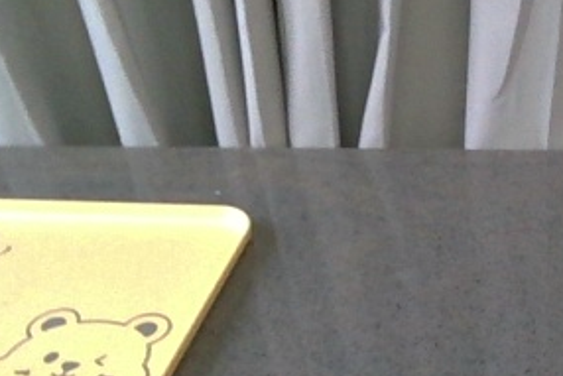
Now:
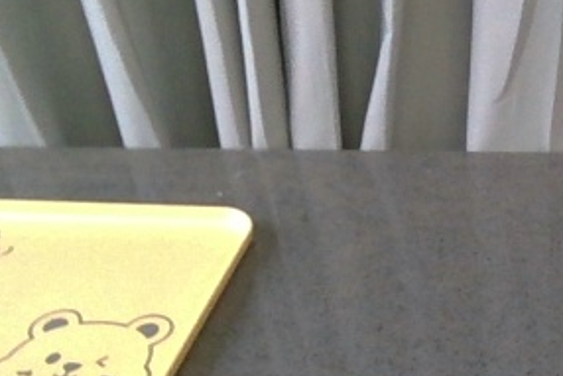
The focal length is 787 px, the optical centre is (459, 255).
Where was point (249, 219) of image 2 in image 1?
[246, 217]
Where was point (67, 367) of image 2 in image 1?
[66, 366]
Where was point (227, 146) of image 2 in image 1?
[225, 145]
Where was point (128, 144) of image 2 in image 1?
[126, 143]
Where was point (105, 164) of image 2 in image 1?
[103, 163]
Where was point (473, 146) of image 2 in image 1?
[471, 144]
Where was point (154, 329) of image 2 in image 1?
[152, 328]
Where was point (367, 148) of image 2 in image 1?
[365, 146]
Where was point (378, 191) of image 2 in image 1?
[377, 190]
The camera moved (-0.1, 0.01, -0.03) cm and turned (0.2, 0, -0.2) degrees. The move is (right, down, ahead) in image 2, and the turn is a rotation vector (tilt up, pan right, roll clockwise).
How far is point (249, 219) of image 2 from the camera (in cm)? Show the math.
In image 1: (246, 217)
Lens distortion: small
Without the rotation = (246, 217) rotated by (-0.2, 0, 0.2) degrees = (246, 219)
Parallax in x = 246 - 249 = -3 px, too small to triangulate
Depth ≈ 59.0 cm
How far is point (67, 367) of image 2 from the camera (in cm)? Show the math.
In image 1: (66, 366)
Lens distortion: small
Without the rotation = (66, 366) rotated by (-0.2, 0, 0.2) degrees = (65, 367)
Parallax in x = 65 - 67 = -2 px, too small to triangulate
Depth ≈ 46.9 cm
